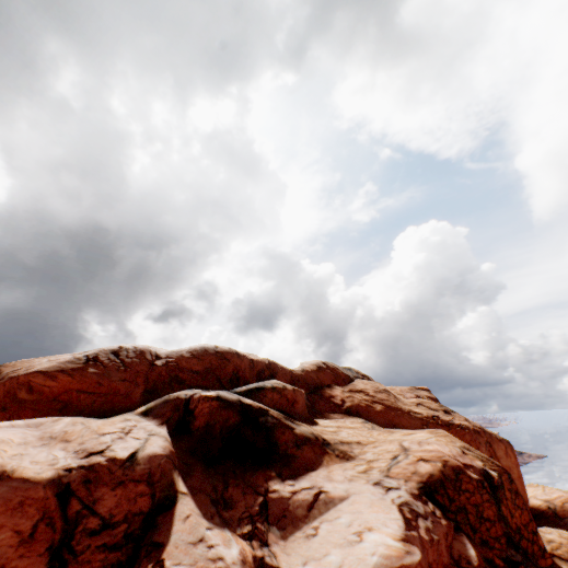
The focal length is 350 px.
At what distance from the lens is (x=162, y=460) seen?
1498cm

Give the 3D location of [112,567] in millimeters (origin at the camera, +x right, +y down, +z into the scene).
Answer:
(-6413, 10694, 11720)

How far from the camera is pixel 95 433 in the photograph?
16143 mm

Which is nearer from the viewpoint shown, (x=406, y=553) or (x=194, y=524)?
(x=406, y=553)

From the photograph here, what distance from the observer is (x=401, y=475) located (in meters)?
17.1

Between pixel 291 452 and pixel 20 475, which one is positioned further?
pixel 291 452

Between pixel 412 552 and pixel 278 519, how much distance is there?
5.63 metres

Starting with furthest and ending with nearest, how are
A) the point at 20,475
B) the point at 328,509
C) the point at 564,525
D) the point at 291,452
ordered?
the point at 564,525
the point at 291,452
the point at 328,509
the point at 20,475

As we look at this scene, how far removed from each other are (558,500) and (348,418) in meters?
26.5

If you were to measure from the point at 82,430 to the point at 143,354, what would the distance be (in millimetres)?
10134

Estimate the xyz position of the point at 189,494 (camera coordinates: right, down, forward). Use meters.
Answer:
(-4.19, 9.46, 14.43)

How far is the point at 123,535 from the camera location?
12.4 metres

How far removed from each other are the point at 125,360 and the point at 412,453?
20.0 meters

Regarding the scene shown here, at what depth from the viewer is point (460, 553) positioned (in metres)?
13.5

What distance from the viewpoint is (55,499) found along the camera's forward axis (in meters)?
12.1

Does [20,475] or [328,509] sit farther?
[328,509]

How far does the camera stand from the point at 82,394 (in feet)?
71.2

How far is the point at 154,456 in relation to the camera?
1499cm

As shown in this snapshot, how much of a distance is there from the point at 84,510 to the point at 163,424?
6547mm

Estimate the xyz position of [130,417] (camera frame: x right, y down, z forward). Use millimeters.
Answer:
(-9103, 8132, 19467)

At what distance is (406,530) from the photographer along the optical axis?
1287 centimetres

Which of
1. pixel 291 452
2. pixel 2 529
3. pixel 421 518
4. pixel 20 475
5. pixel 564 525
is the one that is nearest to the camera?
pixel 2 529

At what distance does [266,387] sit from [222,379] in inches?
154
